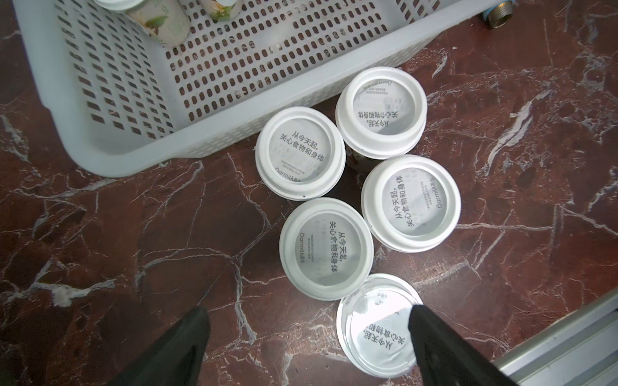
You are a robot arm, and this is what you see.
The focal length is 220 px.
Query: Sideways bump of the jar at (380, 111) with the gripper: trailing edge is right or left, camera view? Return JSON.
Result: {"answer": "left"}
Query: Which side of the jar is its far side from the gripper, right or left, as the camera sees it? Return JSON.
Result: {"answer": "right"}
